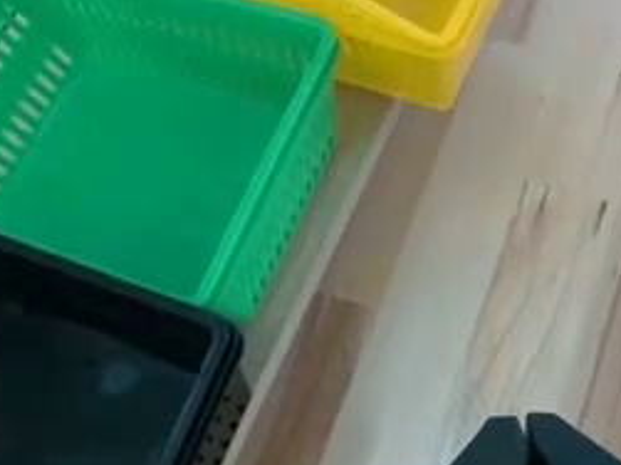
Input: Which would the camera see as farther away: the surface at (270, 206) or the surface at (449, 176)?
Output: The surface at (449, 176)
Input: Could you work out the distance between the surface at (167, 354) and the surface at (449, 176)? Round it.
Output: Approx. 15 centimeters
Input: I need the actual distance from the surface at (268, 401) to the surface at (196, 236), not the on-screen one. Round it.
Output: Approx. 8 centimeters
Input: what is distance of the surface at (196, 236) to the camera
Round it.
Output: Approx. 34 centimeters
Input: Would the surface at (167, 354) be farther from the viewpoint than the surface at (478, 75)? Return a boolean.
Output: False
Input: How much distance separates the camera from the surface at (214, 199)? Round it.
Output: Approx. 35 centimeters
